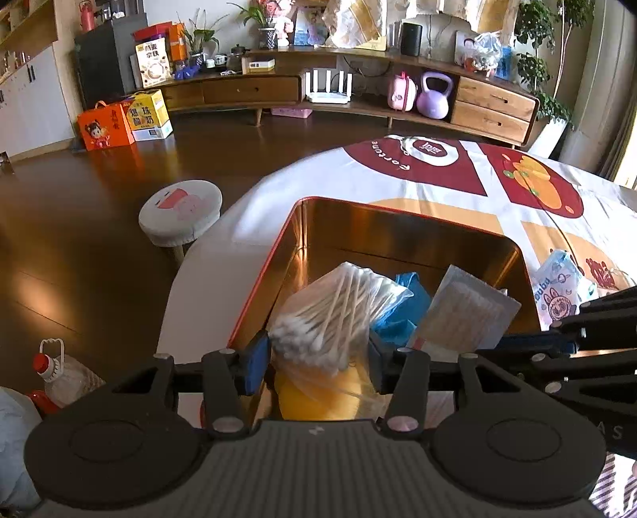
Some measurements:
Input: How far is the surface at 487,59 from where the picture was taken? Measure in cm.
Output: I'd say 113.8 cm.
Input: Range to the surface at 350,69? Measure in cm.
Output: Estimated at 152.8 cm.
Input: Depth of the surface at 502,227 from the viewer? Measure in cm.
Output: Roughly 30.6 cm.
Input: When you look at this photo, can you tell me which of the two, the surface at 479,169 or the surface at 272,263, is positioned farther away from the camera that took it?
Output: The surface at 479,169 is the farther one.
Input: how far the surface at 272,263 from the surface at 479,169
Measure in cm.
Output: 38.4 cm or so.
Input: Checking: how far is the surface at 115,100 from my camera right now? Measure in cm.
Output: I'd estimate 143.1 cm.
